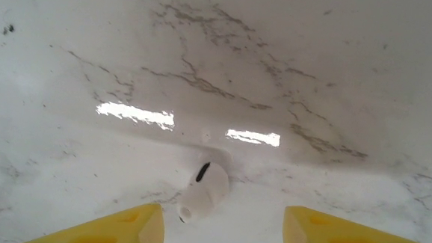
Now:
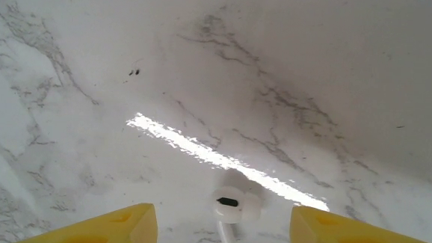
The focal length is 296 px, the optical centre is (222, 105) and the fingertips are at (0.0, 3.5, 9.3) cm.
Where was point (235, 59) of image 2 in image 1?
out of view
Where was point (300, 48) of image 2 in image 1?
out of view
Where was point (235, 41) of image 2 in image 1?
out of view
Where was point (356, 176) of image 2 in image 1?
[294, 87]
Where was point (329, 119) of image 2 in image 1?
[244, 25]
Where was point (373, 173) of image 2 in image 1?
[311, 77]
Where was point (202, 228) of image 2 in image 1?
[148, 190]
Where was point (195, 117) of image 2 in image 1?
[94, 65]
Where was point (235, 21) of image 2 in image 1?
out of view
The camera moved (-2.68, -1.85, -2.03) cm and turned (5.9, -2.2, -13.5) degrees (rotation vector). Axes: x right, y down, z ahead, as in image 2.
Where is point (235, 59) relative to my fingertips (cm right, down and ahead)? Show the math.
Same point in image 1: out of view, so can't triangulate
Estimated depth ≈ 11.9 cm
Right of the camera = (x - centre x) × depth / focal length = (235 - 222) × 11.9 / 296 = 0.5 cm
Down from the camera = (y - centre y) × depth / focal length = (59 - 105) × 11.9 / 296 = -1.8 cm
Offset = (right, down, depth) - fingertips = (0.5, -1.8, 11.9) - (0.0, 3.5, 9.3) = (0.5, -5.3, 2.6) cm
Is that point where the fingertips would close? no
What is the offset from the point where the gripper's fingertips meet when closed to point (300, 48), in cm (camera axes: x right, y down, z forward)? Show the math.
Same point in image 1: out of view, so can't triangulate
Estimated depth ≈ 11.2 cm
Right of the camera = (x - centre x) × depth / focal length = (300 - 222) × 11.2 / 296 = 3.0 cm
Down from the camera = (y - centre y) × depth / focal length = (48 - 105) × 11.2 / 296 = -2.2 cm
Offset = (right, down, depth) - fingertips = (3.0, -2.2, 11.2) - (0.0, 3.5, 9.3) = (3.0, -5.7, 1.9) cm
Is that point where the fingertips would close? no
